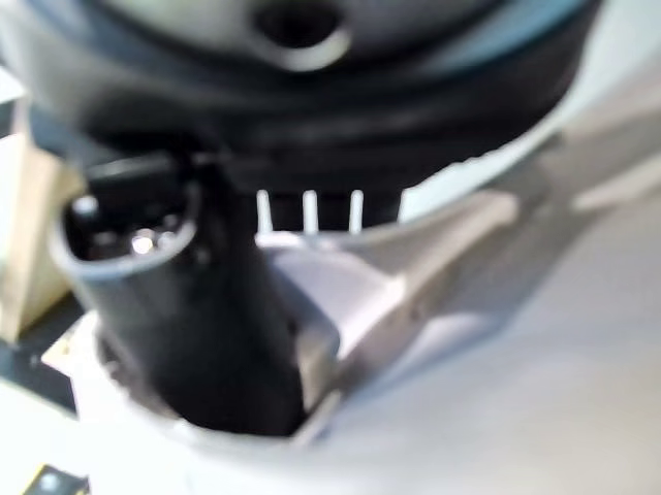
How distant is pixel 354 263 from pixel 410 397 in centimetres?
4.4

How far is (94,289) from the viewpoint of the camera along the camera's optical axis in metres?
0.052

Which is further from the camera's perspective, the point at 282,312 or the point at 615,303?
the point at 615,303

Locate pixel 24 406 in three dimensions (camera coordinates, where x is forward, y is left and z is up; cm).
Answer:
(20.2, 20.3, -10.1)

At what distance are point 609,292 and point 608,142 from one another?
9.9cm

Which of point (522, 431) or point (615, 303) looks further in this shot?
point (615, 303)

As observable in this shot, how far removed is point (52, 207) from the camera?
0.176 metres

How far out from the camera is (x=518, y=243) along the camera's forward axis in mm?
134

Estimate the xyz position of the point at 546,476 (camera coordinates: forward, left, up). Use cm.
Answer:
(6.4, -4.5, -4.6)

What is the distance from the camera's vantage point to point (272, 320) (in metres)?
0.074

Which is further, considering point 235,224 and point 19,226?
point 19,226

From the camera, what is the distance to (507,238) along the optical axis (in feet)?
0.435

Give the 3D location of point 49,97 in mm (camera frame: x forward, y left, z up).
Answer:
(48, 44, 25)

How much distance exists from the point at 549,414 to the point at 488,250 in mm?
65

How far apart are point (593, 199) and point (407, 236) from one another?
0.113 meters

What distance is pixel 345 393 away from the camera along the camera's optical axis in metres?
0.095

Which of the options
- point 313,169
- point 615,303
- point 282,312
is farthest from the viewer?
point 615,303

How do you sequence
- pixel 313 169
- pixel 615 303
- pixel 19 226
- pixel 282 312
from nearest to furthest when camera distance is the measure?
pixel 313 169
pixel 282 312
pixel 615 303
pixel 19 226

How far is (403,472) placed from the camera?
64 millimetres

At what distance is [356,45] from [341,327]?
80mm

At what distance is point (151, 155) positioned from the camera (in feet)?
0.170

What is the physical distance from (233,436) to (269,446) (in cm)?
1.2

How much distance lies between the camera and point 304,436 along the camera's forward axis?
0.079m
